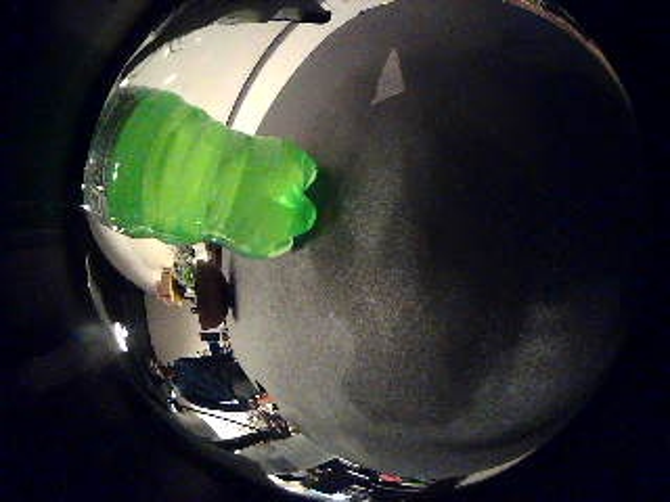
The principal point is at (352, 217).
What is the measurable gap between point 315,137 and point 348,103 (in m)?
0.039

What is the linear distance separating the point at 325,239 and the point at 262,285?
0.115 meters

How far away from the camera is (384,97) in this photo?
78mm

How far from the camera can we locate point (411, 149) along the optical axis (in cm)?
6.1

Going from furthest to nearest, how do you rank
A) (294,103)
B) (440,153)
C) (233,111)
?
1. (233,111)
2. (294,103)
3. (440,153)

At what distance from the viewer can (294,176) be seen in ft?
0.234

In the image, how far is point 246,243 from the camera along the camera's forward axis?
0.061 meters

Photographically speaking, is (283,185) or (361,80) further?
(361,80)

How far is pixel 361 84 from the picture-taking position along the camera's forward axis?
0.322 feet

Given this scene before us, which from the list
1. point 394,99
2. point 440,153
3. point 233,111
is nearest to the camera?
point 440,153

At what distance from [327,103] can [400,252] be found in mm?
140

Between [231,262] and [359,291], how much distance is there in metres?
0.426

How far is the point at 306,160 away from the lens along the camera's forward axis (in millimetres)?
87

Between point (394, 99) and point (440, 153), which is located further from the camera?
point (394, 99)

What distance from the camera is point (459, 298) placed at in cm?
3.9

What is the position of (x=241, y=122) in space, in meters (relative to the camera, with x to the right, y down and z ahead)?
(-0.580, -0.412, 0.560)

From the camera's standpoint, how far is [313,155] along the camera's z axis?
0.114 metres

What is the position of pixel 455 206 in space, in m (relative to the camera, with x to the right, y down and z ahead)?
(0.028, -0.001, 0.046)

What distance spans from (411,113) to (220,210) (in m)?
0.089

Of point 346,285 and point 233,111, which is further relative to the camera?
point 233,111

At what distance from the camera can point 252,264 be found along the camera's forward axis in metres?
0.169

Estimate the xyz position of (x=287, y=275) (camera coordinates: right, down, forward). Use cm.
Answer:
(-5.6, 4.6, 10.2)

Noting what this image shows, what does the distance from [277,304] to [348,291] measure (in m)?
0.087
